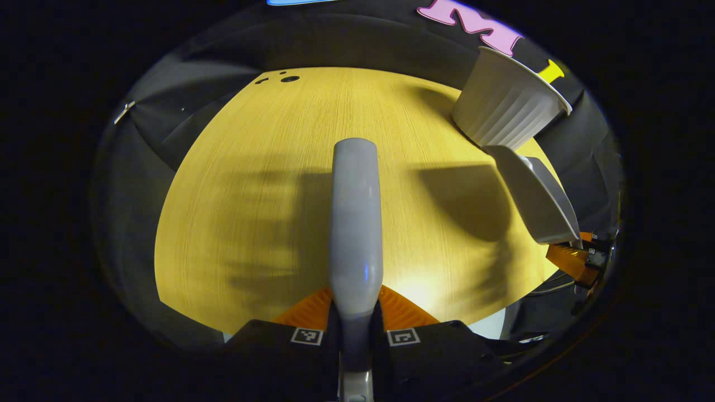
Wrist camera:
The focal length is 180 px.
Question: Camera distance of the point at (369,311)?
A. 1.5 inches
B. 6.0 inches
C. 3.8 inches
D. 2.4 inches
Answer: C

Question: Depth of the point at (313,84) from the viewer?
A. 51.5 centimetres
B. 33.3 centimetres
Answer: B

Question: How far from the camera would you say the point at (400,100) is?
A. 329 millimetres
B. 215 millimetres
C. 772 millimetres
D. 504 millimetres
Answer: A

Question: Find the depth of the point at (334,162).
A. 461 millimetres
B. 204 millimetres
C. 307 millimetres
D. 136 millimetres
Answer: D

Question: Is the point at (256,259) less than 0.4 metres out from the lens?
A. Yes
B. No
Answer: A

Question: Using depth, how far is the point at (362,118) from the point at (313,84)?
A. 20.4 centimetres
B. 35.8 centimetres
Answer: A

